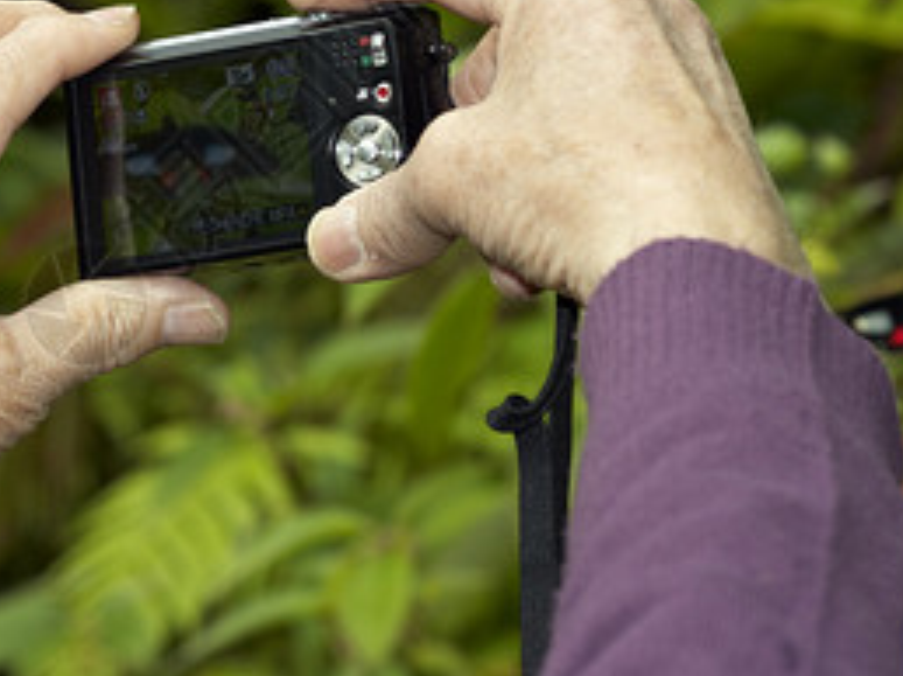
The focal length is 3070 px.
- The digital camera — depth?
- The digital camera sits about 77.0 centimeters away.
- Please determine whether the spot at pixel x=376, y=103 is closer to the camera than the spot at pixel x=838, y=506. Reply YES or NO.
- NO
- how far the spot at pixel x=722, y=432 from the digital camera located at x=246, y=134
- My estimate is 19.8 centimeters.
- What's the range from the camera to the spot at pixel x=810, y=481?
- Roughly 59.9 centimeters.
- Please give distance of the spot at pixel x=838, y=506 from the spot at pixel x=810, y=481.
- About 0.7 centimeters, straight-line.
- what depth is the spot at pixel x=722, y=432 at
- I'd estimate 60.6 centimeters.
